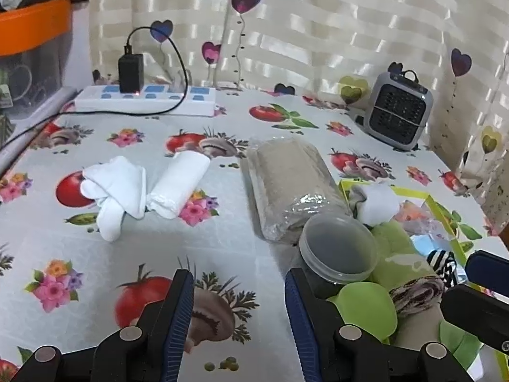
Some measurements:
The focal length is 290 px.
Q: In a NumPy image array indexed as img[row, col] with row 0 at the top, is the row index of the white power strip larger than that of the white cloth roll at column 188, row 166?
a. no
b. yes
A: a
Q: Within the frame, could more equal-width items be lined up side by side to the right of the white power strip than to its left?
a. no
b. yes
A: b
